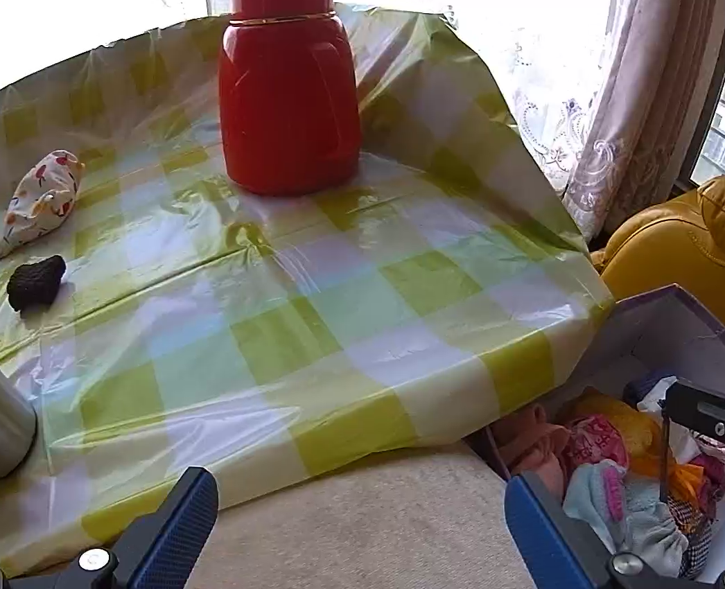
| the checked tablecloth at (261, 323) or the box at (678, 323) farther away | the box |
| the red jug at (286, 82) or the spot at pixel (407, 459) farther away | the red jug at (286, 82) |
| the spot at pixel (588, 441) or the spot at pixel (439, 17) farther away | the spot at pixel (439, 17) |
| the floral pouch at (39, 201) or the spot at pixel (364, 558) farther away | the floral pouch at (39, 201) |
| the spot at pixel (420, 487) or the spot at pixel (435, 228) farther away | the spot at pixel (435, 228) |
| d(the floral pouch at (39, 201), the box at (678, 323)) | 69.6 centimeters |
